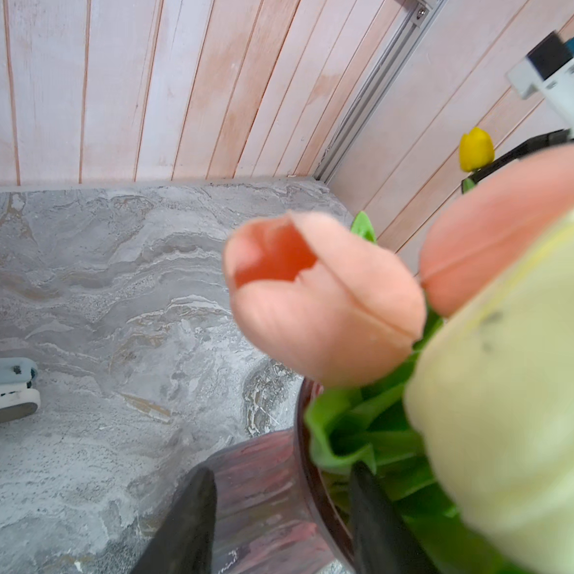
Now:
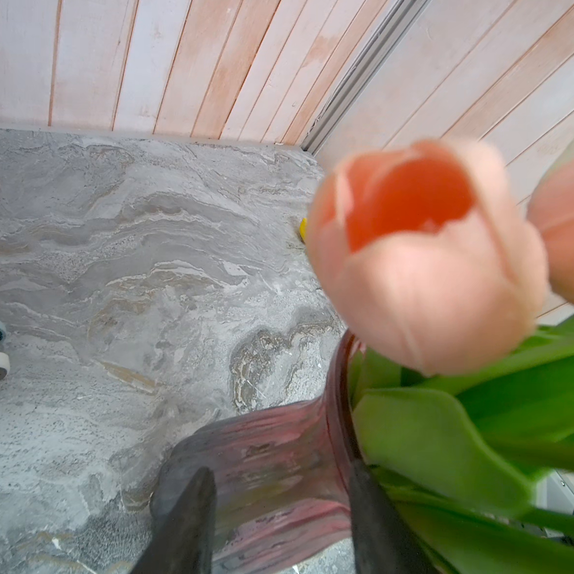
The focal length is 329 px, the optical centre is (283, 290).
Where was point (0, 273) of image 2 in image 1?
[35, 317]
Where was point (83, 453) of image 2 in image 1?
[104, 480]
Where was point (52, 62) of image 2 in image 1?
[80, 130]
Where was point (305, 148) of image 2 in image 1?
[317, 177]
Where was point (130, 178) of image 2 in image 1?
[149, 223]
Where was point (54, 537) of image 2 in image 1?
[76, 560]
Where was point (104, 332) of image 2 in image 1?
[124, 366]
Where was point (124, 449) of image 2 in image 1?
[141, 477]
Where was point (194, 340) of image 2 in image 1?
[207, 370]
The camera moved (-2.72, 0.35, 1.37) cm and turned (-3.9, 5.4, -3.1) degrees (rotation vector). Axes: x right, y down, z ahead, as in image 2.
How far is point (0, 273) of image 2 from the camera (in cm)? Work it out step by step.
Match in image 1: (35, 317)
Lens distortion: small
Corrected for the turn = (35, 317) rotated by (3.9, -5.4, 3.1) degrees = (-18, 280)
Shift in x = -18 - 0 = -18 px
Pixels from centre = -18 - 283 = -301 px
Depth = (focal length · move right - pixels from centre · move ahead) / shift = (329 · (-2.72) - (-301) · 1.37) / (-18) = (-894.88 - (-412.37)) / (-18) = -482.51 / (-18) = 26.8 cm
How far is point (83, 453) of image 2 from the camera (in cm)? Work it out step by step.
Match in image 1: (104, 480)
Lens distortion: small, but non-square pixels can throw off triangulation
Depth by eye ≈ 24.2 cm
